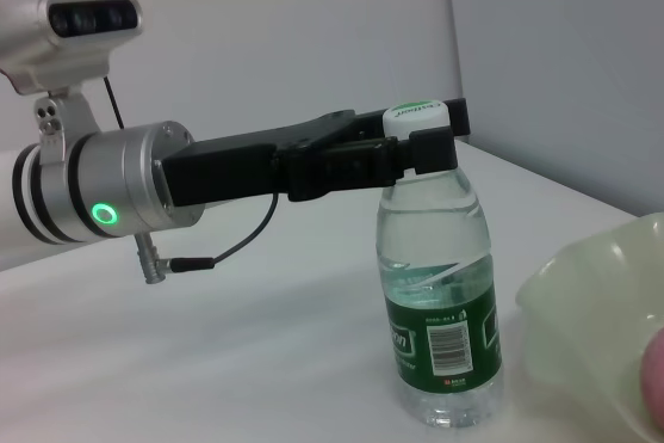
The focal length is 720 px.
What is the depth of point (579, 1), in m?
0.611
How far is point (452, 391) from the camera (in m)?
0.389
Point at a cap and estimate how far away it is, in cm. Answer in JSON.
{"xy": [420, 117], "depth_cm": 34.2}
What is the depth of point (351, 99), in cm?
82.0
